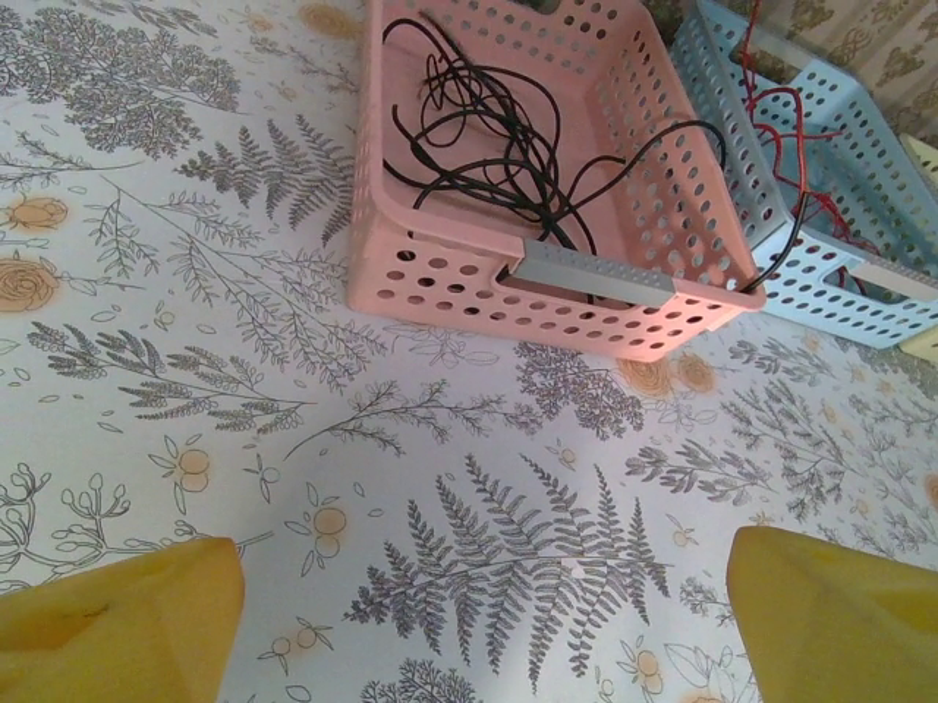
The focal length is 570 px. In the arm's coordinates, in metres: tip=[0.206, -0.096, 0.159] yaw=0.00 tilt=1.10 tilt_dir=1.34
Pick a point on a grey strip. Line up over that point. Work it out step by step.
Grey strip: pixel (586, 274)
Where the gripper would land: (317, 659)
Gap right in the picture ≈ 0.077 m
Gap up in the picture ≈ 0.141 m
Picture right, in the arm's axes = (cos(yaw), sin(yaw)) = (cos(0.00), sin(0.00)) = (1.000, 0.000)
Picture up, in the arm's axes = (-sin(yaw), cos(yaw)) = (0.000, 1.000)
Move = gap right · picture right + gap up · picture up = 0.077 · (1.000, 0.000) + 0.141 · (0.000, 1.000) = (0.077, 0.141) m
Target = tip + move = (0.206, -0.096) + (0.077, 0.141) = (0.283, 0.045) m
Length of the move = √(0.077² + 0.141²) = 0.161 m
Lined up before the move (within 0.02 m)? 0.161 ≥ 0.02, so no
